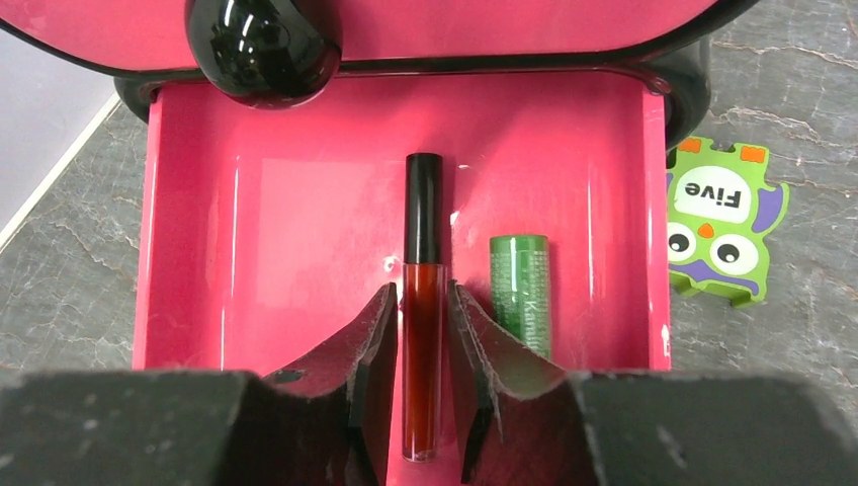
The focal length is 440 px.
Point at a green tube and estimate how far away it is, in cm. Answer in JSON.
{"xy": [519, 250], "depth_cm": 13.8}
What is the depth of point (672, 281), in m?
0.193
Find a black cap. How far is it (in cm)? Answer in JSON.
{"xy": [421, 162], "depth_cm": 15.1}
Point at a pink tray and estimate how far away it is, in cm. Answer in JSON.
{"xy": [275, 207], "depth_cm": 17.8}
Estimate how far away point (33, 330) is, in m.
0.278
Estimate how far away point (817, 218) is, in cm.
19.2
